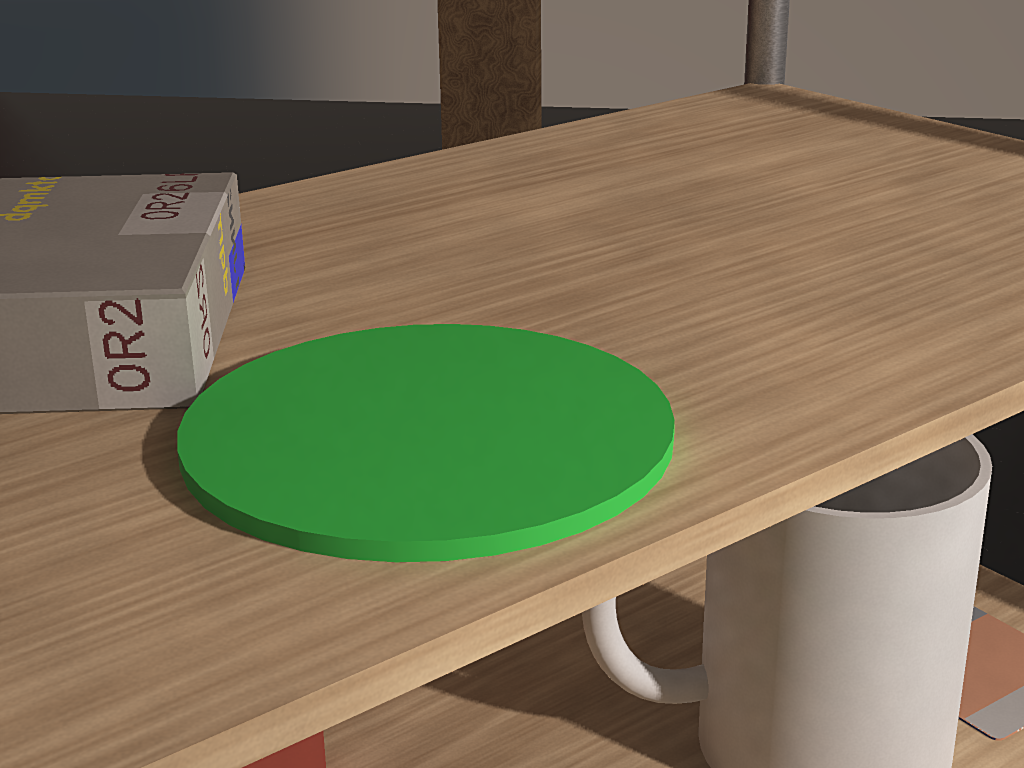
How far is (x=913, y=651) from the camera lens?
40.0cm

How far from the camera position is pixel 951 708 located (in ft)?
1.383

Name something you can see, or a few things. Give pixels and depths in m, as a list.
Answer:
- coaster [425,442]: 0.283 m

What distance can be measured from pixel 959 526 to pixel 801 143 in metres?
0.152

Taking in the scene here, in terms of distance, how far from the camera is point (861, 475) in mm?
288

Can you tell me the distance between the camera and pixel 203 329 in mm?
316

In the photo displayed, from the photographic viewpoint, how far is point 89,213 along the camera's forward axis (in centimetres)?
34.2

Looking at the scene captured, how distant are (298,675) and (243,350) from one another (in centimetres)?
12.7

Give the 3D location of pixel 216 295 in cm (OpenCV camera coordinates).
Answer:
(-6.6, -2.0, 33.4)

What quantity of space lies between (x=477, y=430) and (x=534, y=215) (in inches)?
5.74

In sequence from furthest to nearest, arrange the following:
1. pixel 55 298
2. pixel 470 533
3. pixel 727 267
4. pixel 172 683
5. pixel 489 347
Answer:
pixel 727 267, pixel 489 347, pixel 55 298, pixel 470 533, pixel 172 683

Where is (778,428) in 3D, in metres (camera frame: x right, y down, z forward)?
(0.053, 0.009, 0.295)

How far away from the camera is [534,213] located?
16.63 inches

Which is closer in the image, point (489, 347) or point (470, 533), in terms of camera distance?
point (470, 533)

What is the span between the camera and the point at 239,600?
0.241 meters

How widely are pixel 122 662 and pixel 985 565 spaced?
1.926m

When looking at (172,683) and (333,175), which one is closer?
(172,683)

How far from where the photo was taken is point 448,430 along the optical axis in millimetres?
287
